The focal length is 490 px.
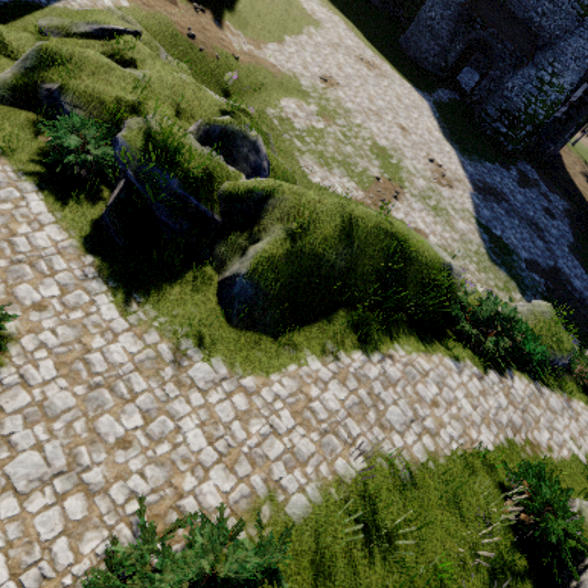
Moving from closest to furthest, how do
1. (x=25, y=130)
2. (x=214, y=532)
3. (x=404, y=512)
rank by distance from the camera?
(x=214, y=532) < (x=404, y=512) < (x=25, y=130)

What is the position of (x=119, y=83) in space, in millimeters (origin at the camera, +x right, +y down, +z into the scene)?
(-4418, -5475, 12604)

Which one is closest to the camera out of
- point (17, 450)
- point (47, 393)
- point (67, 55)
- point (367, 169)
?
point (17, 450)

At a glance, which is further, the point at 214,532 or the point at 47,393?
the point at 47,393

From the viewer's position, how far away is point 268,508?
8.20 metres

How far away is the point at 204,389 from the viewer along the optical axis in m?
9.04

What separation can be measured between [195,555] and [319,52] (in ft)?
82.8

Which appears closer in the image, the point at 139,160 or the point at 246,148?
the point at 139,160

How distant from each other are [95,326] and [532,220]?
24248mm

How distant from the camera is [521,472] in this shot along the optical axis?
10.2 meters

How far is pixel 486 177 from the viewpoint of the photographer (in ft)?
86.4

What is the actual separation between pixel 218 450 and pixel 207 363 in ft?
5.15

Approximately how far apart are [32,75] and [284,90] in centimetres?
1201

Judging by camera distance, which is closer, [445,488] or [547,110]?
[445,488]

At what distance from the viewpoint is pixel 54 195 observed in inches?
412

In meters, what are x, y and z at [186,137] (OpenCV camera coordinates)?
(-2.36, -3.55, 10.96)

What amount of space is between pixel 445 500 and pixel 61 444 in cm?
660

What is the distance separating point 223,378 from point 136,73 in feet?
28.8

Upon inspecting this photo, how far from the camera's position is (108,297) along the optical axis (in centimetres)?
947

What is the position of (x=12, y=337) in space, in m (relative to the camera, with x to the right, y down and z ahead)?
(-4.31, 0.59, 8.44)

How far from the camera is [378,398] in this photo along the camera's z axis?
1017 centimetres

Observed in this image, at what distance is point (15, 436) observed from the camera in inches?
300

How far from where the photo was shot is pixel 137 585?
6.45 metres
